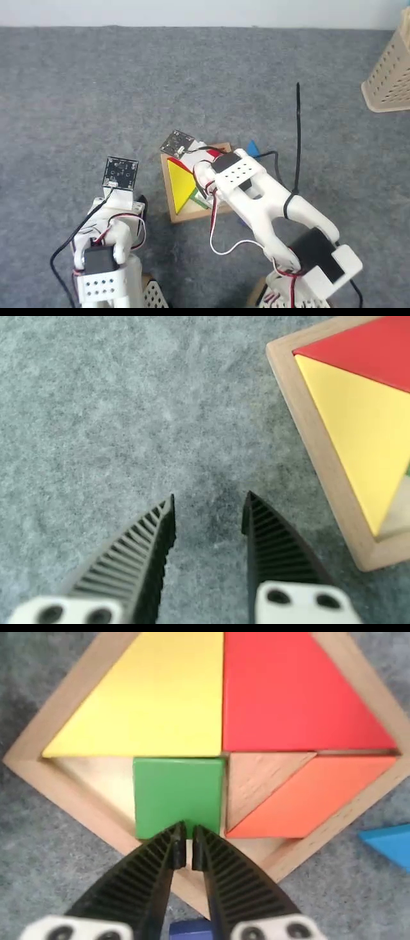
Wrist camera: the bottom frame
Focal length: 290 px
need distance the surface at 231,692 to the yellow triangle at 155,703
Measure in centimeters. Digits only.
2.9

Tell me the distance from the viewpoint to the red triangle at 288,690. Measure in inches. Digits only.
4.2

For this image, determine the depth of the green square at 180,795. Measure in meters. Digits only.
0.119

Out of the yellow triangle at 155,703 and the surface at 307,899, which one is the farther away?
surface at 307,899

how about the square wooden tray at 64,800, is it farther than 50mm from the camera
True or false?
True

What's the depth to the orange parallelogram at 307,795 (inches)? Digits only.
4.8

